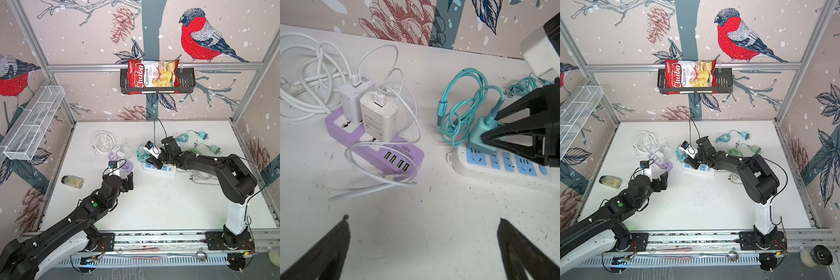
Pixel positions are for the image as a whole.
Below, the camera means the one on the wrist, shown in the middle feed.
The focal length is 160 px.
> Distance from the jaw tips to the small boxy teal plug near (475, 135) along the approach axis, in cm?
14.0 cm.
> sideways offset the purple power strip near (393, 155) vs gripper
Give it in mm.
Left 42 mm.
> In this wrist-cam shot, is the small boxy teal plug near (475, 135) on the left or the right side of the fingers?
Right.
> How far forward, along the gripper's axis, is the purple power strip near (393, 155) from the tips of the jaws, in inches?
5.2 in.
